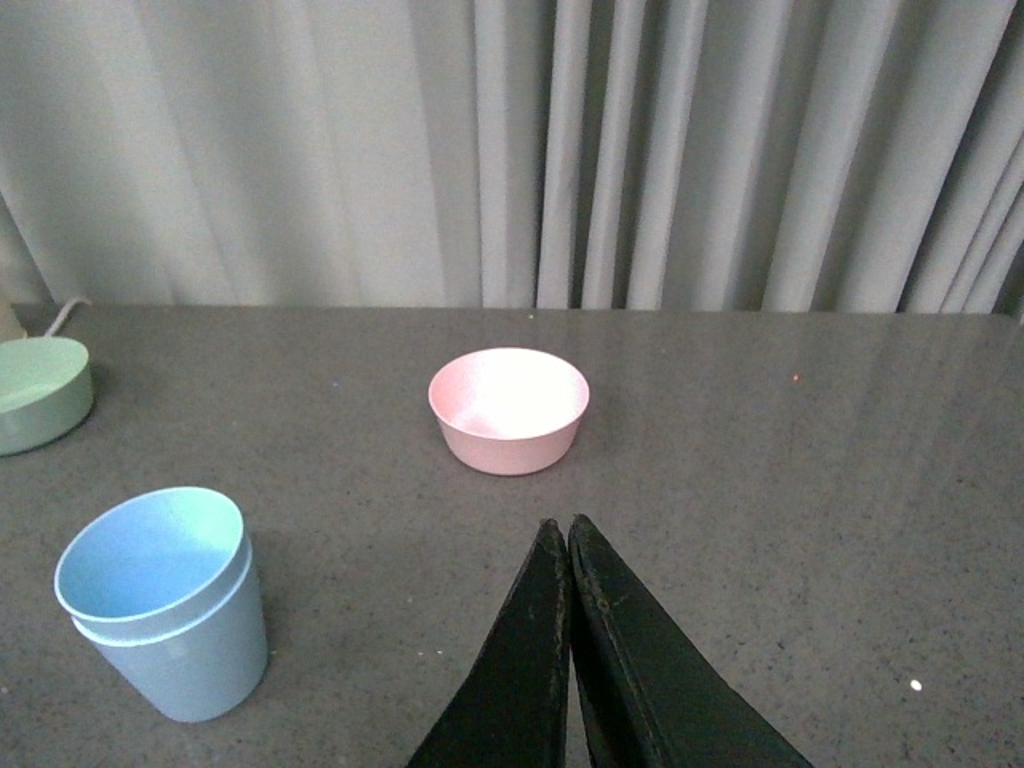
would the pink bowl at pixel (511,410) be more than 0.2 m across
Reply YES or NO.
NO

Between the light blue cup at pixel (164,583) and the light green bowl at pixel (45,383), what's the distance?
0.349 m

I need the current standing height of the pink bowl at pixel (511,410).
0.046 m

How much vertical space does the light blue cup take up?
0.093 m

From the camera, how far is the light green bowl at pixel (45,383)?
0.558 m

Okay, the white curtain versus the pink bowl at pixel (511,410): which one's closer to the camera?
the pink bowl

